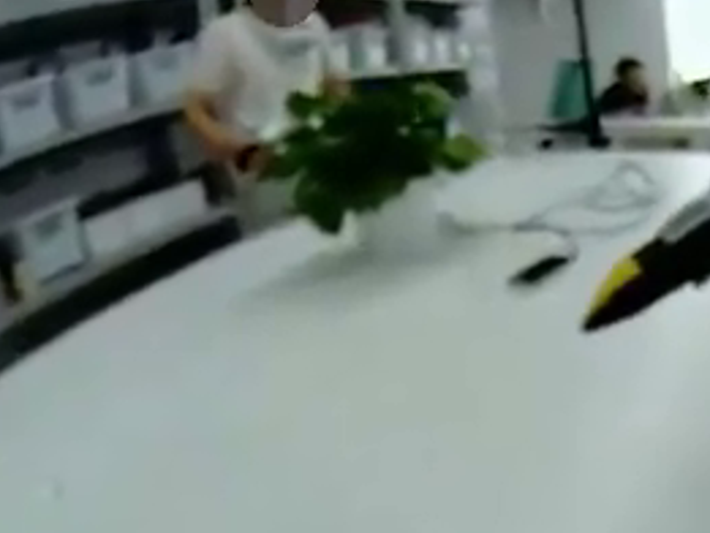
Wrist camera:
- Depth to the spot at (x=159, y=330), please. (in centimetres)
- Looks like 91 cm.
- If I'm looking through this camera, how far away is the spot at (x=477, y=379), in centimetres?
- Roughly 52 cm.
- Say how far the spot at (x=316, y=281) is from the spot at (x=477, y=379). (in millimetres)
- Estimated: 469 mm.
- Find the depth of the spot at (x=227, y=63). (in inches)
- About 66 in from the camera.
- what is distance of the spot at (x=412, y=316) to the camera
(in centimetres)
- Approximately 70 cm.
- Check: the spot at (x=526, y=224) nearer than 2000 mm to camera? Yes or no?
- yes
